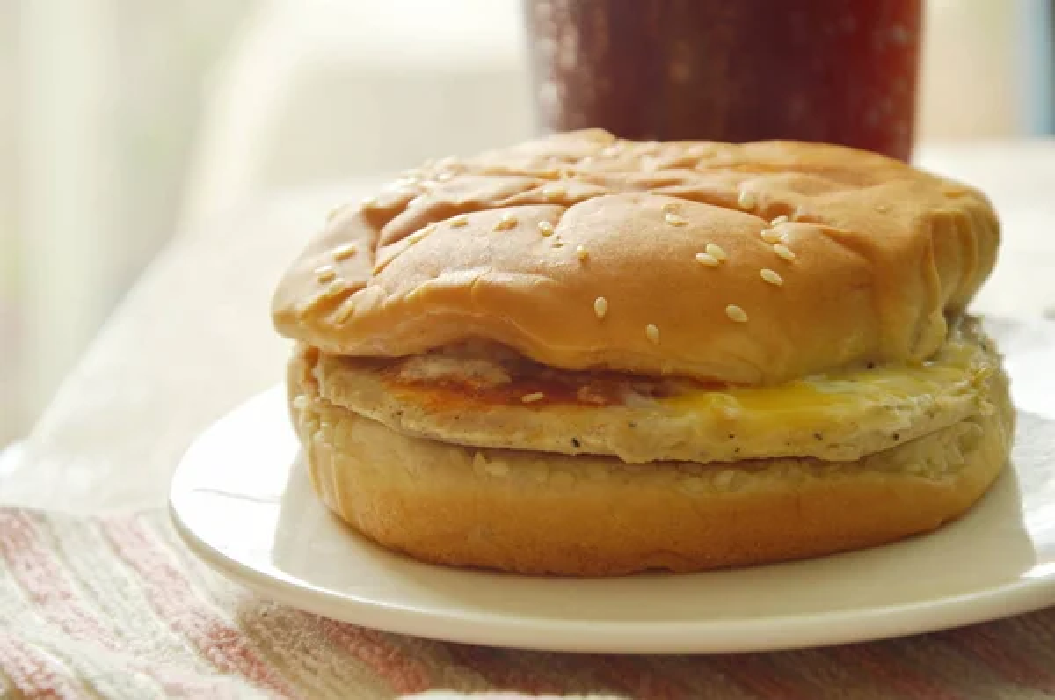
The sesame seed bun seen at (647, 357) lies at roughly 32 centimeters from the camera.
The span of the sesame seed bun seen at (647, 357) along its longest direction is 10 centimeters.
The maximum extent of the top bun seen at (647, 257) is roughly 11 centimeters.
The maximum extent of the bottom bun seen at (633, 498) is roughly 10 centimeters.
